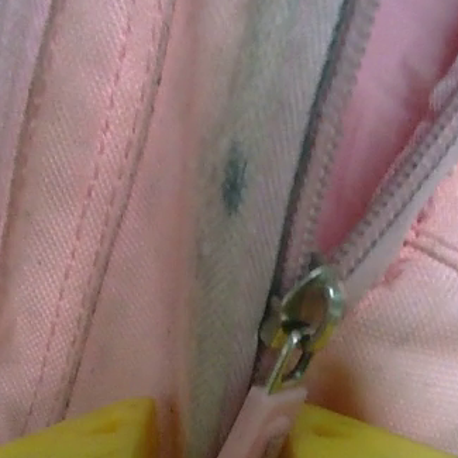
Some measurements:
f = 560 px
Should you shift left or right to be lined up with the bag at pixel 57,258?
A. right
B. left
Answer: B.
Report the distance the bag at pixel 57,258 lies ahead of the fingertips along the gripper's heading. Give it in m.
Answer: 0.017 m
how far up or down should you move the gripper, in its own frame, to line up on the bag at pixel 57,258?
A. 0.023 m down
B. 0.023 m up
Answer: B.
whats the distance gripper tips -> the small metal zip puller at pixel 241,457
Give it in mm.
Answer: 17 mm
